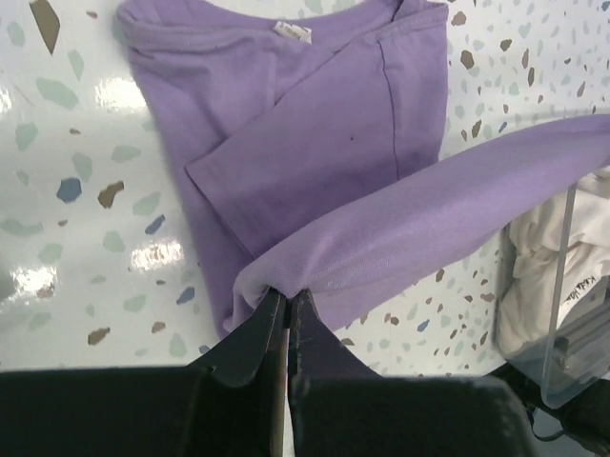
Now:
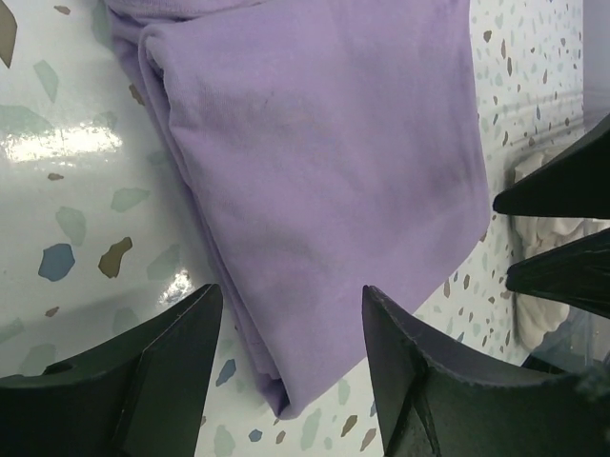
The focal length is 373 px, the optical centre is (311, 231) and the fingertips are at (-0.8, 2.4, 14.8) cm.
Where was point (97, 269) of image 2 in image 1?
[96, 200]
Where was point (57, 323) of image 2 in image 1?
[65, 231]
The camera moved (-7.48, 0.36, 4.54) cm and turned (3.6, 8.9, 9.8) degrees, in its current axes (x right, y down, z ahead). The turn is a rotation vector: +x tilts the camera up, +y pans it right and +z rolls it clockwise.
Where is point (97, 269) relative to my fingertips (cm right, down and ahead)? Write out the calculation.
Same point in image 1: (96, 200)
Lens distortion: small
Corrected for the turn = (96, 200) rotated by (-3.6, -8.9, -9.8) degrees = (10, 268)
Parallax in x = 10 - 97 = -87 px
Pixels from centre = 10 - 311 = -301 px
Depth = (focal length * move right - pixels from centre * move ahead) / parallax = (373 * (-7.48) - (-301) * 4.54) / (-87) = (-2790.04 - (-1366.54)) / (-87) = -1423.5 / (-87) = 16.4 cm
Right of the camera = (x - centre x) * depth / focal length = (97 - 311) * 16.4 / 373 = -9.4 cm
Down from the camera = (y - centre y) * depth / focal length = (269 - 231) * 16.4 / 373 = 1.7 cm
Offset = (right, down, depth) - fingertips = (-9.4, 1.7, 16.4) - (-0.8, 2.4, 14.8) = (-8.6, -0.7, 1.6) cm
Between the fingers? no
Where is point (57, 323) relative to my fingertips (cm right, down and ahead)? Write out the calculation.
Same point in image 1: (65, 231)
Lens distortion: small
Corrected for the turn = (65, 231) rotated by (-3.6, -8.9, -9.8) degrees = (-24, 309)
Parallax in x = -24 - 57 = -81 px
Pixels from centre = -24 - 311 = -335 px
Depth = (focal length * move right - pixels from centre * move ahead) / parallax = (373 * (-7.48) - (-335) * 4.54) / (-81) = (-2790.04 - (-1520.9)) / (-81) = -1269.14 / (-81) = 15.7 cm
Right of the camera = (x - centre x) * depth / focal length = (57 - 311) * 15.7 / 373 = -10.7 cm
Down from the camera = (y - centre y) * depth / focal length = (323 - 231) * 15.7 / 373 = 3.9 cm
Offset = (right, down, depth) - fingertips = (-10.7, 3.9, 15.7) - (-0.8, 2.4, 14.8) = (-9.9, 1.5, 0.9) cm
Between the fingers? no
